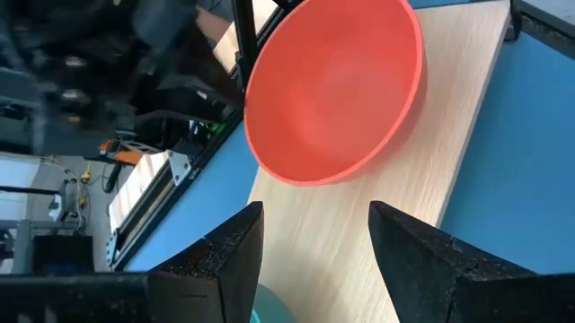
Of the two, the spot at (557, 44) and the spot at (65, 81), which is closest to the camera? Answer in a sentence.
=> I'd say the spot at (65, 81).
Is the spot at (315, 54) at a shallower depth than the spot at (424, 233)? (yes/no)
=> no
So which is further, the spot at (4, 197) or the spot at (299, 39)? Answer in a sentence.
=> My answer is the spot at (4, 197).
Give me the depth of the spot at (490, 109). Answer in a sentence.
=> That's 22.2 centimeters.
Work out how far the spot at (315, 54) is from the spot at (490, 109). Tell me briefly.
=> About 14.3 centimeters, straight-line.
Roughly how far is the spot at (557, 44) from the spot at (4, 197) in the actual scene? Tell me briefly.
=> Roughly 440.2 centimeters in a straight line.
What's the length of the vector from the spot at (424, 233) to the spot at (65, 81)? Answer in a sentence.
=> The distance is about 19.5 centimeters.
